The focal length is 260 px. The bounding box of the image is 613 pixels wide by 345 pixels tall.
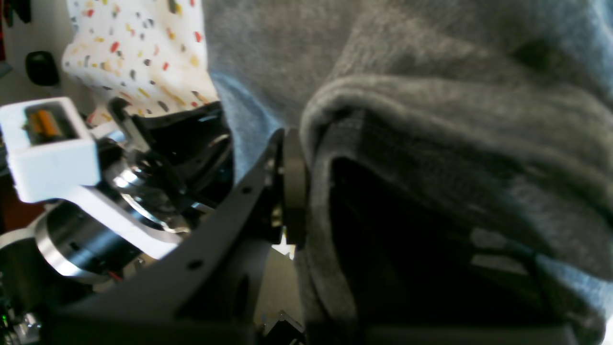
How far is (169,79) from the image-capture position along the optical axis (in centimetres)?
25.3

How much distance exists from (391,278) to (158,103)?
300 mm

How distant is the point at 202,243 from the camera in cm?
6.4

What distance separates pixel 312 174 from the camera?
0.307ft

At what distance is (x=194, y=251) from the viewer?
6.2 cm

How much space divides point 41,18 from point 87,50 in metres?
0.148

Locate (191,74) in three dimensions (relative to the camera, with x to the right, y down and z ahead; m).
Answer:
(-0.103, -0.088, 0.236)

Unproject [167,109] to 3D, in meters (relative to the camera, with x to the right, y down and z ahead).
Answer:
(-0.145, -0.067, 0.274)

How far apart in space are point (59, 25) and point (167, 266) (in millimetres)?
478

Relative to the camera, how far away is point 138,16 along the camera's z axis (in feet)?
0.806

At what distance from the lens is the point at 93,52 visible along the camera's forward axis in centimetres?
31.8

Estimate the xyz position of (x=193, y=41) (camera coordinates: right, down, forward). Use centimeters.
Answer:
(-9.5, -11.0, 21.9)

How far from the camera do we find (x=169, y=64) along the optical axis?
246 millimetres

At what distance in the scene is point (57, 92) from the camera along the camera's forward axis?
444 mm

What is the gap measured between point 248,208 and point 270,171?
20 mm

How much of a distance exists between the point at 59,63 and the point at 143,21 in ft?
0.899

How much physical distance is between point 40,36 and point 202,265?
0.573 meters

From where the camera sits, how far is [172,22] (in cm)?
22.4
